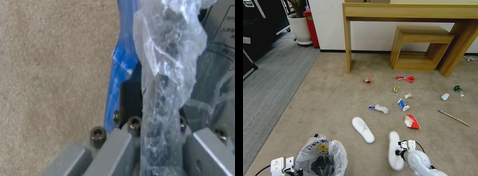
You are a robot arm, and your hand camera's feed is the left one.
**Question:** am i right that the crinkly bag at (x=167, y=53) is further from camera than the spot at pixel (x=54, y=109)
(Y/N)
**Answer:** N

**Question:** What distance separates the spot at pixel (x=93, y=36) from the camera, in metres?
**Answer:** Depth: 0.358 metres.

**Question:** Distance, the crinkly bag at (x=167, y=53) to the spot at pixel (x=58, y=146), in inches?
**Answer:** 13.1 inches

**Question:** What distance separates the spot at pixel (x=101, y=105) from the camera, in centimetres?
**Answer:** 36.4 centimetres.

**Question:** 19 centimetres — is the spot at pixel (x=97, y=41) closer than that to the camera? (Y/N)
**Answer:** N

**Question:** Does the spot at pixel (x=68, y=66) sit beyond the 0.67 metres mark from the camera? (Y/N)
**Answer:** N

